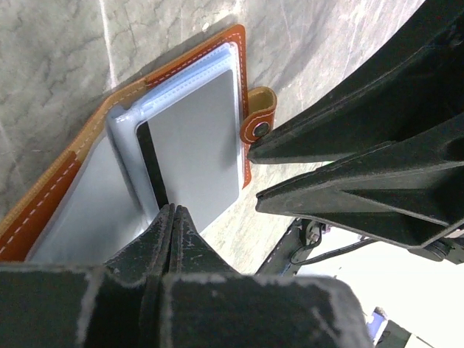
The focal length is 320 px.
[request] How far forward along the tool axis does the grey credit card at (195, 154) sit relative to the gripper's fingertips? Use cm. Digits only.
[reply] 2.0
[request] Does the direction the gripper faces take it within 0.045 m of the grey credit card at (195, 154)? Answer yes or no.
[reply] yes
